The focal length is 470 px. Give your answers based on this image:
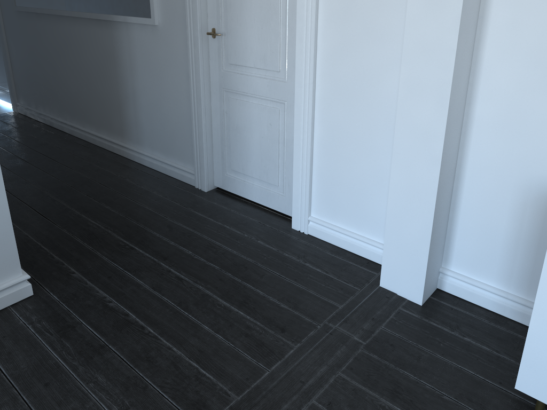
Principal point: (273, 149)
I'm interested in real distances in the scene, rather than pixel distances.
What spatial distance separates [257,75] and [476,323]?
179 cm

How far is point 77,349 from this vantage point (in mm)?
1954

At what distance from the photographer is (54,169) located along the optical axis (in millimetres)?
3801

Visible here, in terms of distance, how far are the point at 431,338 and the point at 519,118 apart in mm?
1003

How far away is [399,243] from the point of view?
222cm

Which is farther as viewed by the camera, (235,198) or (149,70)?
(149,70)

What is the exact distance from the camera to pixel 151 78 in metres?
3.55

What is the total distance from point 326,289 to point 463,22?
139 centimetres

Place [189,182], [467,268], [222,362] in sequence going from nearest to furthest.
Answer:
1. [222,362]
2. [467,268]
3. [189,182]

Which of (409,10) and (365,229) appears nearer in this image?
(409,10)

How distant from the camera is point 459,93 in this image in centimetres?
196

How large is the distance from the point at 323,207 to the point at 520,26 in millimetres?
1397

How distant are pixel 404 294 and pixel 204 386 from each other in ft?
3.43

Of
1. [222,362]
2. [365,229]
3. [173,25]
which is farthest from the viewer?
[173,25]

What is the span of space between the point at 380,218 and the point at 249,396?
1147 millimetres

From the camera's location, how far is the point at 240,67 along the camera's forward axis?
9.81 ft

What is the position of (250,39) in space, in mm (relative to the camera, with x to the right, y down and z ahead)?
(-141, -668, 2863)

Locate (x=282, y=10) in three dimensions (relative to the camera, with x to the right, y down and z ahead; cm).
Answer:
(5, -78, 266)

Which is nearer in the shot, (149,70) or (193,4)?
(193,4)

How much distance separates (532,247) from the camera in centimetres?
202

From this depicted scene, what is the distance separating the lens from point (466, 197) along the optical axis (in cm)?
216

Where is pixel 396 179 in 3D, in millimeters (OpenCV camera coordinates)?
(561, 140, 2151)

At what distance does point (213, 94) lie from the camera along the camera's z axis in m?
3.21
